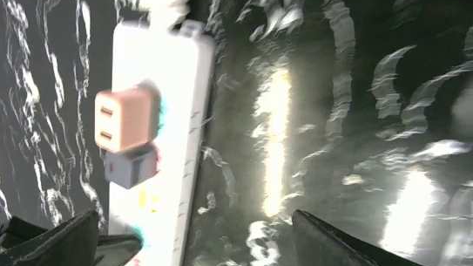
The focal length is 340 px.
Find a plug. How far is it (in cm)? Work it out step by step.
Position in the image: (127, 113)
Endpoints: (95, 118), (157, 118)
Apparent size = 157 - 95 = 62 px
True size: about 4.7 cm
Depth = focal length * true size / apparent size = 340 * 4.7 / 62 = 25.8 cm
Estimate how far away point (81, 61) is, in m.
0.340
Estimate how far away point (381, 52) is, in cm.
20.3
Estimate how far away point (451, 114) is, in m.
0.195
